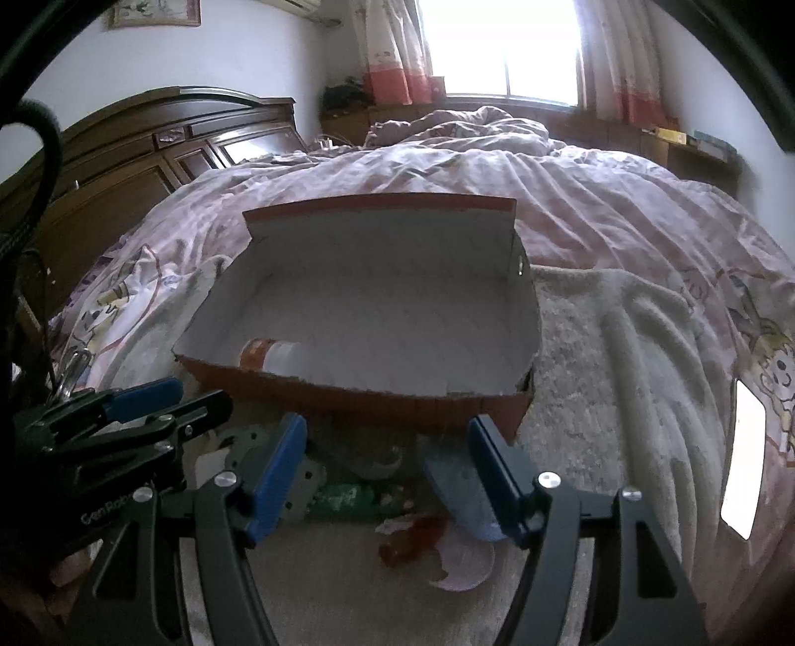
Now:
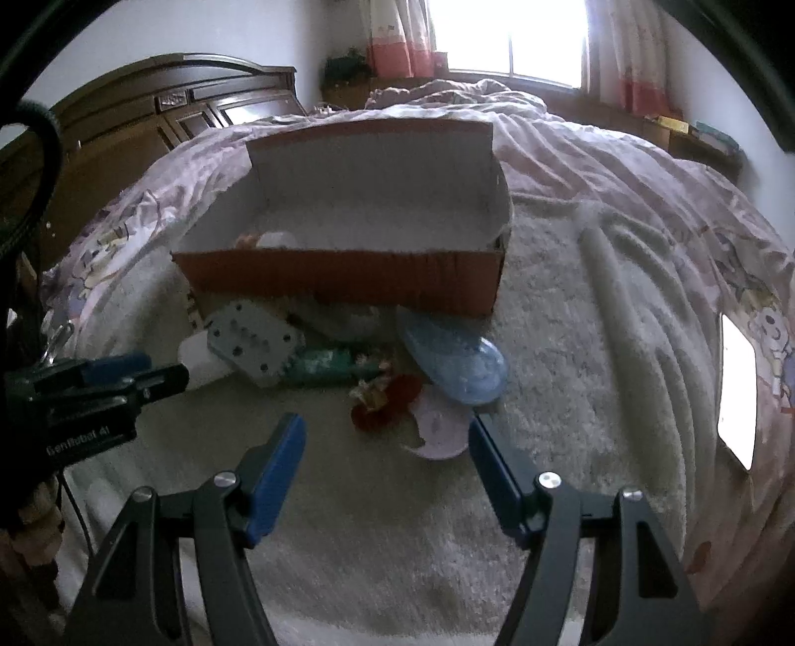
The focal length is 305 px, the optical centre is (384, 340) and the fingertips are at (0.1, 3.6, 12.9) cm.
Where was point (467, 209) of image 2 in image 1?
[484, 288]
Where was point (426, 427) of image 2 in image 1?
[448, 559]
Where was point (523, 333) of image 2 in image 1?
[544, 454]
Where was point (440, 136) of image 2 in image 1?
[457, 214]
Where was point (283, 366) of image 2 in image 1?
[307, 504]
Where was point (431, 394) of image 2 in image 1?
[454, 531]
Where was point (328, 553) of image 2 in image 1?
out of view
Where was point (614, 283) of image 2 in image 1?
[637, 385]
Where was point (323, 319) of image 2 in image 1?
[343, 448]
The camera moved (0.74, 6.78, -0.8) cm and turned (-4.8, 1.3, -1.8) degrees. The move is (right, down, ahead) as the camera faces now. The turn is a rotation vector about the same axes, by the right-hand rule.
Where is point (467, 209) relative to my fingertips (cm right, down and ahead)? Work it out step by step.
Same point in image 1: (484, 288)
Lens distortion: too large to triangulate
Depth: about 27.3 cm
Right of the camera: about 8.2 cm
Down from the camera: about -12.9 cm
Offset = (right, down, depth) - fingertips = (8.2, -12.9, 27.3) - (0.1, 3.6, 12.9) = (8.1, -16.5, 14.4) cm
Between the fingers? no
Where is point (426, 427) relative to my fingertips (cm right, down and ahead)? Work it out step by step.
Same point in image 1: (448, 559)
Lens distortion: too large to triangulate
Depth: about 15.6 cm
Right of the camera: about 2.2 cm
Down from the camera: about 4.6 cm
Offset = (right, down, depth) - fingertips = (2.2, 4.6, 15.6) - (0.1, 3.6, 12.9) = (2.1, 1.0, 2.7) cm
Between the fingers? no
